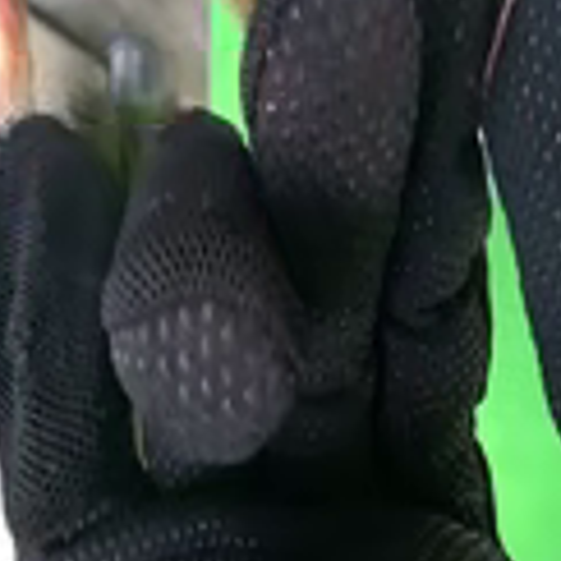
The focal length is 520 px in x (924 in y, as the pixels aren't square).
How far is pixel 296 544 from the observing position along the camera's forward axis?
80mm

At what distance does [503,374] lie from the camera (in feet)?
3.911

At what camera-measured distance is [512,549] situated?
117.9cm

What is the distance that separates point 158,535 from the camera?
0.080m

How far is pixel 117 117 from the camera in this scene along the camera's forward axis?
3.019 m

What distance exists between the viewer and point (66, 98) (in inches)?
117.76

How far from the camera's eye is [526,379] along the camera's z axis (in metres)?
1.181

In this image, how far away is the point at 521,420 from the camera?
118.0cm
